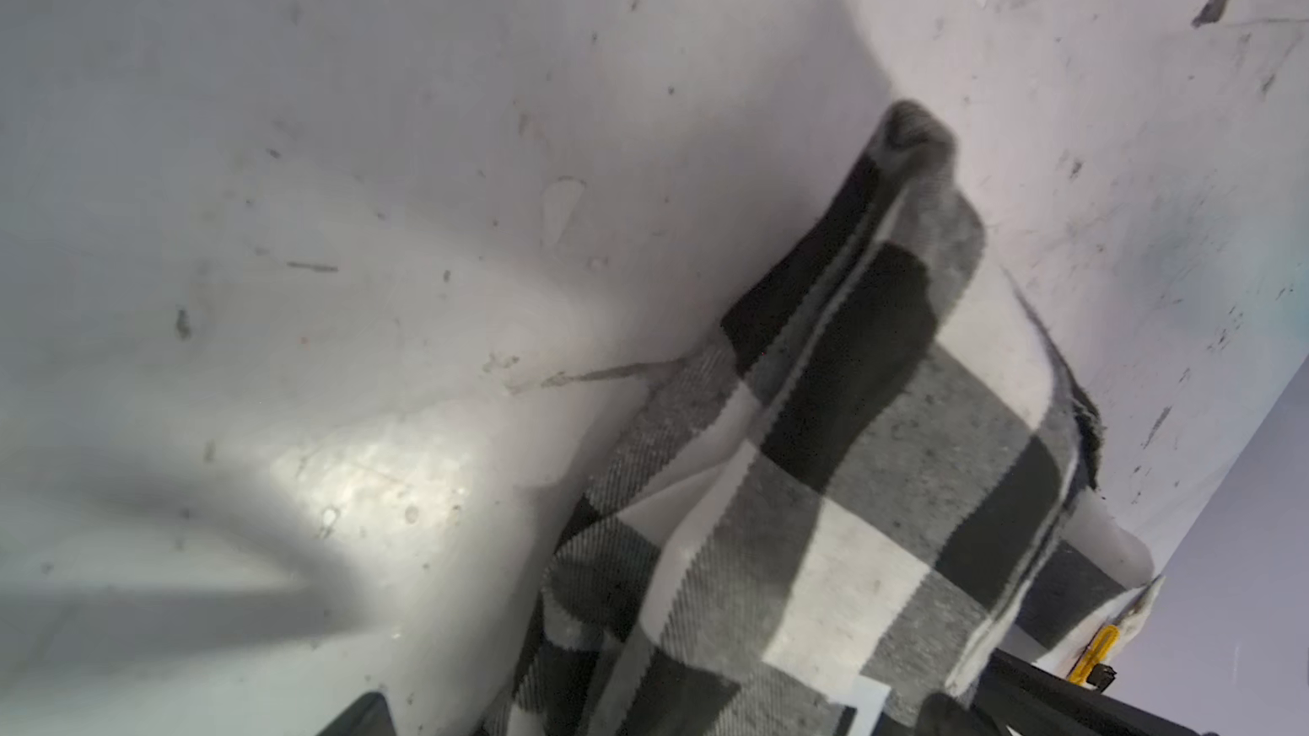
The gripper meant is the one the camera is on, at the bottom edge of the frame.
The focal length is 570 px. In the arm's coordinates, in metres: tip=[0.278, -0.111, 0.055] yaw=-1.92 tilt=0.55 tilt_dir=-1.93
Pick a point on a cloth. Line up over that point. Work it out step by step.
Cloth: at (823, 511)
Where the gripper would land: (654, 723)
Gap right in the image ≈ 0.035 m
Gap up in the image ≈ 0.028 m
Image right, in the arm's axes = (cos(yaw), sin(yaw)) = (cos(-1.92), sin(-1.92)) = (-0.342, -0.940)
Image up, in the arm's axes = (-sin(yaw), cos(yaw)) = (0.940, -0.342)
Move = gap right × image right + gap up × image up = 0.035 × (-0.342, -0.940) + 0.028 × (0.940, -0.342) = (0.014, -0.042) m
New position = tip + move = (0.278, -0.111) + (0.014, -0.042) = (0.292, -0.153) m
Distance to move = √(0.014² + (-0.042)²) = 0.044 m
Lined up before moving (within 0.02 m)? 0.044 ≥ 0.02, so no
